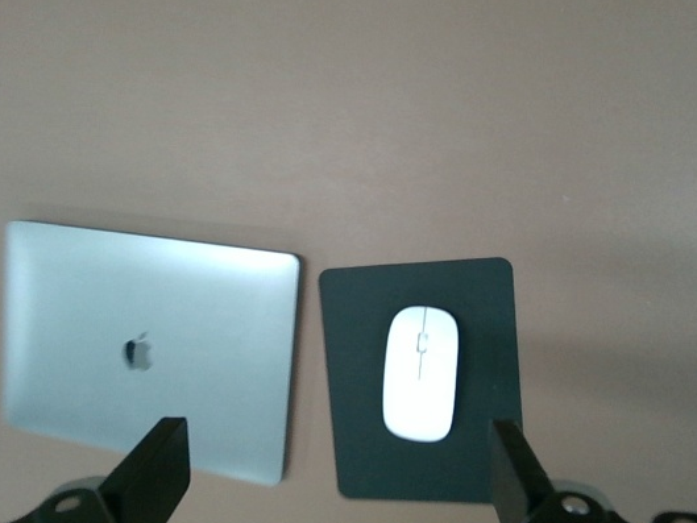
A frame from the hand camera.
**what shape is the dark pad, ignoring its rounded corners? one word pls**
Rectangular

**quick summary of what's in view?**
A closed silver laptop lies next to a white mouse on a dark mouse pad, on a plain beige surface, with two black gripper fingers at the bottom edge.

**How far into the scene is point 641,344, counting from the camera? Give it in millimetres.**
I'd estimate 388 mm.

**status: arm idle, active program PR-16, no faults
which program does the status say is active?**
The active program is PR-16.

